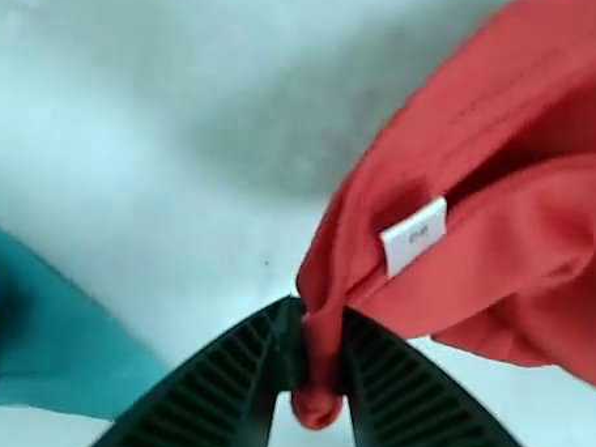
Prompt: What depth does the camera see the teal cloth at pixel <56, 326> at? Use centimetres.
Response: I'd say 17.6 centimetres.

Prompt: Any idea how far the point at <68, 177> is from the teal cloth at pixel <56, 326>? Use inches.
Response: It's about 1.8 inches.

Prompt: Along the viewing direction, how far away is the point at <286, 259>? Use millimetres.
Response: Roughly 174 millimetres.

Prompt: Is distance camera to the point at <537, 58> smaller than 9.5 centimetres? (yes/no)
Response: no

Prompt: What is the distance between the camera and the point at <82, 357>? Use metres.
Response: 0.178 metres or so.

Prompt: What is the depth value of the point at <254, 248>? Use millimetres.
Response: Somewhere near 172 millimetres.

